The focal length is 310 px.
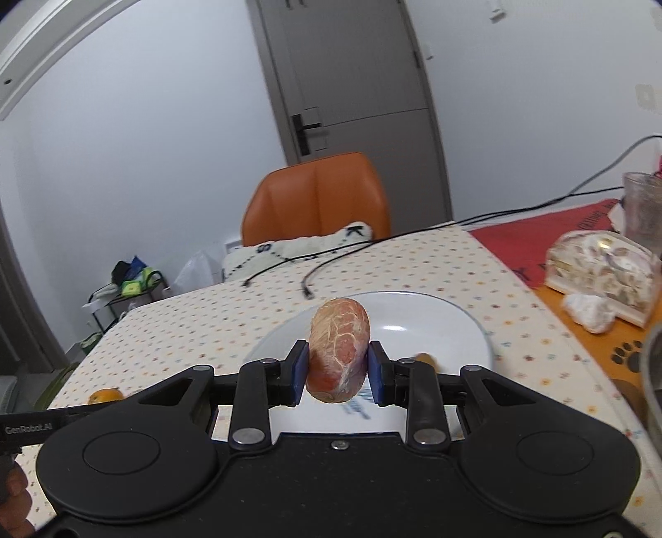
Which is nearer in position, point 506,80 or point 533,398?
point 533,398

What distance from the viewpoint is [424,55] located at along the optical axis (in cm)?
134.3

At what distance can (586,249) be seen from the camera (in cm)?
24.1

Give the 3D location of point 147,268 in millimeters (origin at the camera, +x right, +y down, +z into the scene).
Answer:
(-1225, -33, 1685)

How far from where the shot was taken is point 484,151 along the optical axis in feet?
3.771

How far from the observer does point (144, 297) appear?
1.632m

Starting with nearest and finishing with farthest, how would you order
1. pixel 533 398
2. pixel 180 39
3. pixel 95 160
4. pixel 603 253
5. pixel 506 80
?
1. pixel 533 398
2. pixel 603 253
3. pixel 506 80
4. pixel 180 39
5. pixel 95 160

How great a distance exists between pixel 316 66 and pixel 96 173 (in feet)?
5.068

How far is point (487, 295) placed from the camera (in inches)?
12.67

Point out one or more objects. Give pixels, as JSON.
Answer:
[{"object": "clear container", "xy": [600, 273]}]

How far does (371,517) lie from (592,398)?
22.5 centimetres

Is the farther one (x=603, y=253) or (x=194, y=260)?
(x=194, y=260)

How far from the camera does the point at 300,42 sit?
4.338 ft

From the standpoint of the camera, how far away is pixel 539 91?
66.8cm

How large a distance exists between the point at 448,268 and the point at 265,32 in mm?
1670

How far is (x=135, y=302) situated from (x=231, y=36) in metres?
1.687

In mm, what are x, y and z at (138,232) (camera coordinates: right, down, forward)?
(-1296, -262, 1671)

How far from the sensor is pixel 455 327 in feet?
0.811
